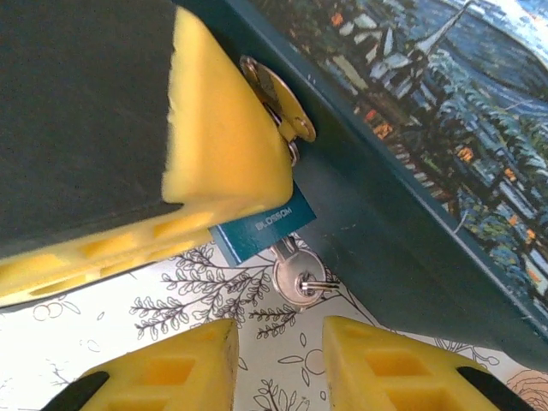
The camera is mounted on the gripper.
Question: Is it more than 4 centimeters from the camera to the point at (459, 198)?
Answer: yes

Question: How far off is the point at (473, 43) from whoever took this picture? Use centimeters.
Answer: 7.0

Question: Guess how far the point at (348, 150) is from the lens. Use centimeters.
Answer: 6.3

Question: How long would a straight line from the point at (361, 253) to the point at (348, 150) be? Use centimeters.
Answer: 4.2

